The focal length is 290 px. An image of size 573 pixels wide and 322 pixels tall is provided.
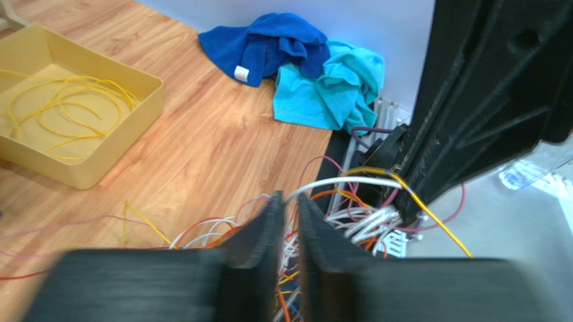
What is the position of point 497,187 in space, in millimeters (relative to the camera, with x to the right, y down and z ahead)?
(443, 50, 617)

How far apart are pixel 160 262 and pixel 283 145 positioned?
0.478m

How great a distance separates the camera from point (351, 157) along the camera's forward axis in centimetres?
54.2

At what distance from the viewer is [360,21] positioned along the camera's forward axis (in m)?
0.576

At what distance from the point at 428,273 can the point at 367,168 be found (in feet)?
1.157

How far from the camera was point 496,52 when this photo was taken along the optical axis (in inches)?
4.26

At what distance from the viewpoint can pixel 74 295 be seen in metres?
0.030

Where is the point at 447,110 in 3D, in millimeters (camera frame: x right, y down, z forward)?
(65, -22, 120)

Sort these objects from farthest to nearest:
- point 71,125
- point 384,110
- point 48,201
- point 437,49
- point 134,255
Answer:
point 384,110 → point 71,125 → point 48,201 → point 437,49 → point 134,255

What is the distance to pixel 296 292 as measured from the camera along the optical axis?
357 millimetres

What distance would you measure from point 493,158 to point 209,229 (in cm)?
32.9

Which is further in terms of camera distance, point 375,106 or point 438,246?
point 375,106

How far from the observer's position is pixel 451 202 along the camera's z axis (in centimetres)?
54.5

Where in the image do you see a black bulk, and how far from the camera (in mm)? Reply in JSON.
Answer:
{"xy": [471, 101], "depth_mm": 115}

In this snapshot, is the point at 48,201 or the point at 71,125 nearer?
the point at 48,201

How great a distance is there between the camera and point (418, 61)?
596 millimetres

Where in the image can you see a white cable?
(336, 180)

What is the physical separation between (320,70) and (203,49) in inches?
9.73

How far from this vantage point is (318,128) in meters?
0.562
